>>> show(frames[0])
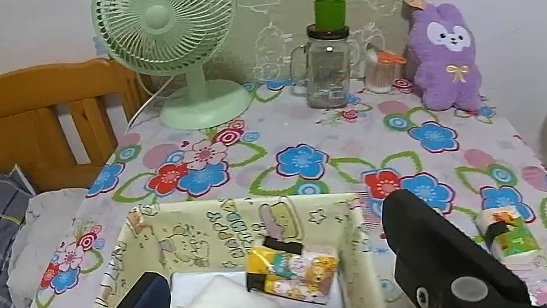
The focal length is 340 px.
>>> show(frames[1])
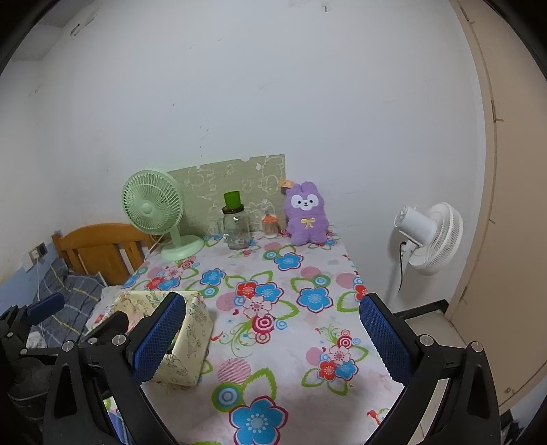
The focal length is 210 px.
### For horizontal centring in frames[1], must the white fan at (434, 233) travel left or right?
left

